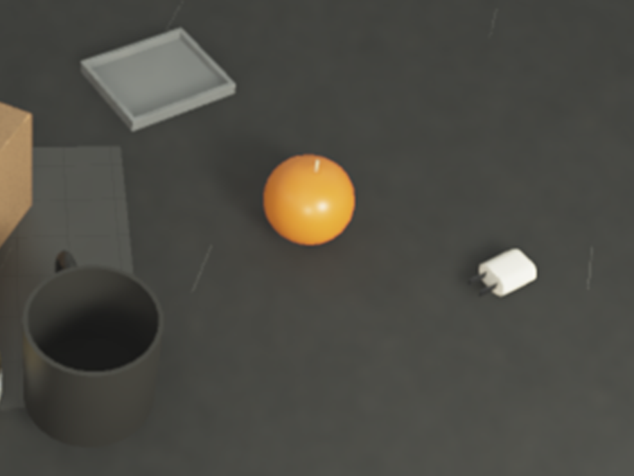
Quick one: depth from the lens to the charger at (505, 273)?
That's 981 mm.
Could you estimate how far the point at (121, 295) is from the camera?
That's 849 mm.
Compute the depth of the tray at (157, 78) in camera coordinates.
The tray at (157, 78) sits about 1093 mm away.
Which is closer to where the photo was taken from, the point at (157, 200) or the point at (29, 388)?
It's the point at (29, 388).
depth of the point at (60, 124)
It's roughly 1038 mm from the lens.
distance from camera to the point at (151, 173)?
1017 mm.
